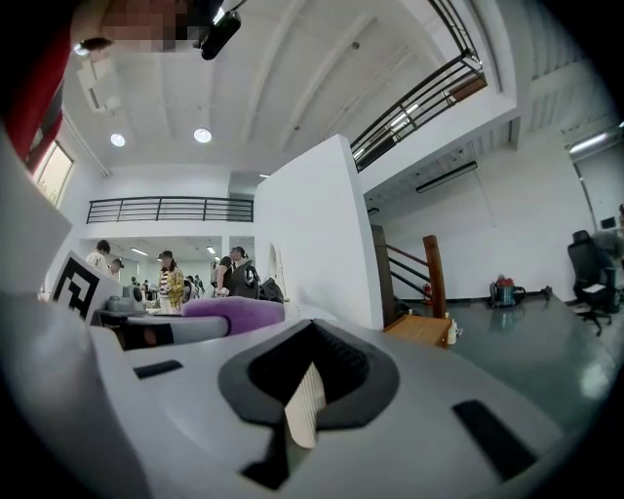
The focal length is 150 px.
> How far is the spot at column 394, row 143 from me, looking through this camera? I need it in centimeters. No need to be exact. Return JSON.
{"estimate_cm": 191}
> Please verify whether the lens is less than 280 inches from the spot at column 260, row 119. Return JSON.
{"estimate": true}
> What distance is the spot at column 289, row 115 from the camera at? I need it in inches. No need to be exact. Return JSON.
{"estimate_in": 138}
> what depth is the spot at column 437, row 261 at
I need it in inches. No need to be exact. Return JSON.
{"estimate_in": 56}
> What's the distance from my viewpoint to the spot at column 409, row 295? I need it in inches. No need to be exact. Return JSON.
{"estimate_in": 110}
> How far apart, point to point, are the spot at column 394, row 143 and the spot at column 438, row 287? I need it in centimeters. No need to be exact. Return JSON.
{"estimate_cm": 223}
